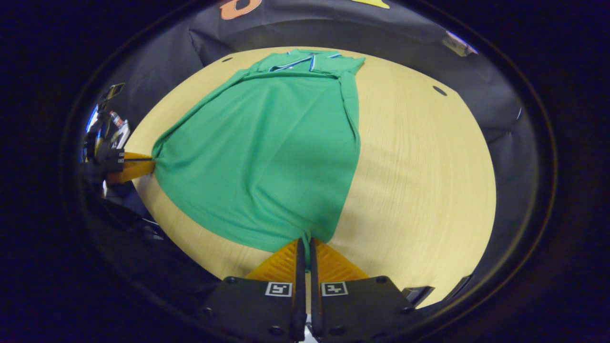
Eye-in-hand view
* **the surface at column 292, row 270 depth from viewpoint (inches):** 3
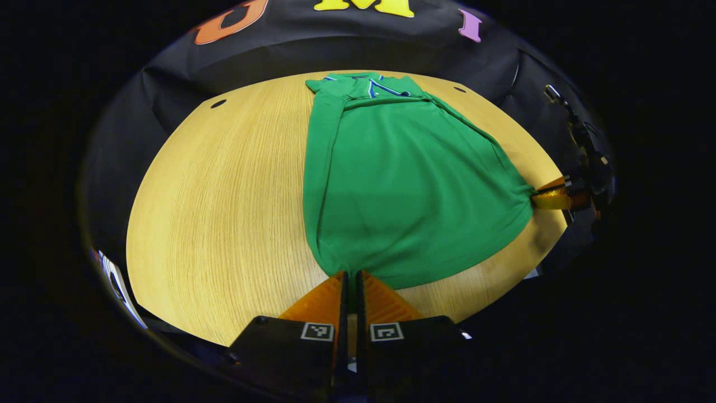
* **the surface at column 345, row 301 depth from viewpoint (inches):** 4
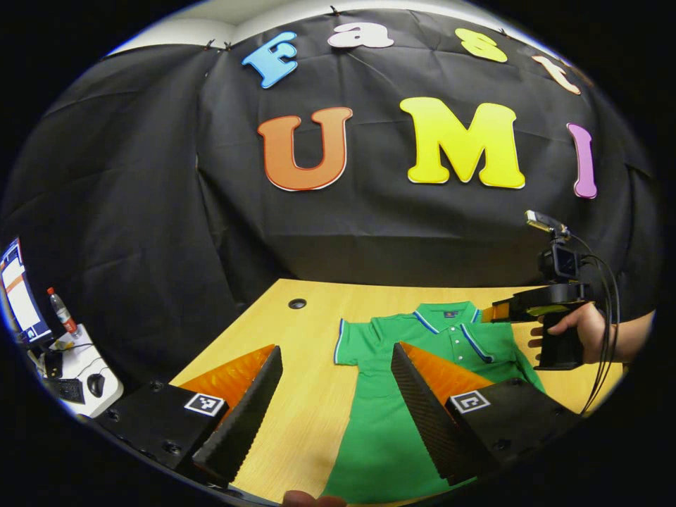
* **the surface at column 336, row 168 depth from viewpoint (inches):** 24
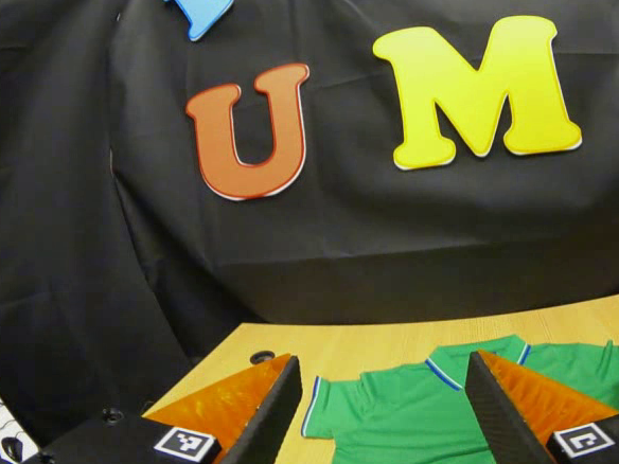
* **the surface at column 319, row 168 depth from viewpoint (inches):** 25
